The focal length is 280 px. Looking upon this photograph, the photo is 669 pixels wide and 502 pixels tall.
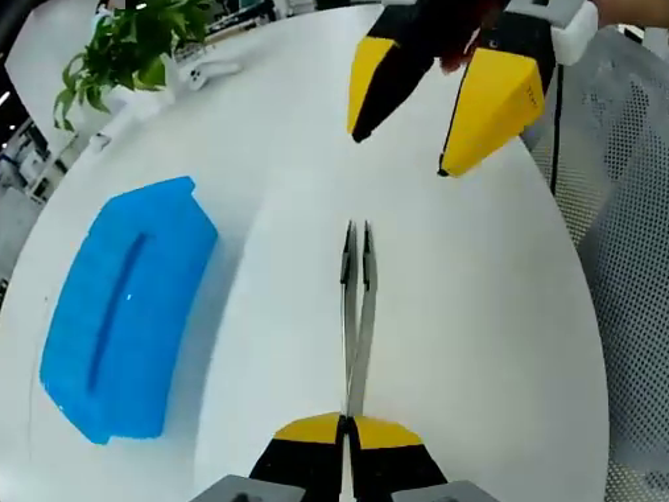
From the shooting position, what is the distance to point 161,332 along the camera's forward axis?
14.4cm

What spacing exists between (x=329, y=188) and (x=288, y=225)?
0.042 metres

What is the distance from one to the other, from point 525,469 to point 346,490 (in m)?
0.089

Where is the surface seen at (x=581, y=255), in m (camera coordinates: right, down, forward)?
(0.169, -0.002, 0.137)

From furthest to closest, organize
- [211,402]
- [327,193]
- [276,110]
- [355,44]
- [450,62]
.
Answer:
[355,44] → [276,110] → [327,193] → [211,402] → [450,62]

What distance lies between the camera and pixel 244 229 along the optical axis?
0.197m

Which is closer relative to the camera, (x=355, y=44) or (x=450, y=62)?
(x=450, y=62)

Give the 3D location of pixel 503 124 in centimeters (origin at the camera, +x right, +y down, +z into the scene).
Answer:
(5.0, -4.0, 6.8)

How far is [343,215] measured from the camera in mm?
184

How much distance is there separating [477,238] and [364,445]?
0.134 m

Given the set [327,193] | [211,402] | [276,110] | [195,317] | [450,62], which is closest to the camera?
[450,62]

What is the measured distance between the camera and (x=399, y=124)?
23.6 centimetres

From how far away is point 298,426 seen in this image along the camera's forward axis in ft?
0.280

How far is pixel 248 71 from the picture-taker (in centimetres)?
45.5

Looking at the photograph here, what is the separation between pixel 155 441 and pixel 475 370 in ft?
0.644

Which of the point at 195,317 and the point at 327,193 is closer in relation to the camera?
the point at 195,317

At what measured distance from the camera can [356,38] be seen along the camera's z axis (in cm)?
46.9

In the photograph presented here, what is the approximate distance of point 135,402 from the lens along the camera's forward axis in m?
0.109

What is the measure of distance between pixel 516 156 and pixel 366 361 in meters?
0.204

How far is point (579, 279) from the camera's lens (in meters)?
0.125

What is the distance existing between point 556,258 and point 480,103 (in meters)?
0.129

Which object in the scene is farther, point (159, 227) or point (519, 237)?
point (159, 227)

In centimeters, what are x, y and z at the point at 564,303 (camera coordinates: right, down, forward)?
(13.3, 2.7, 12.0)
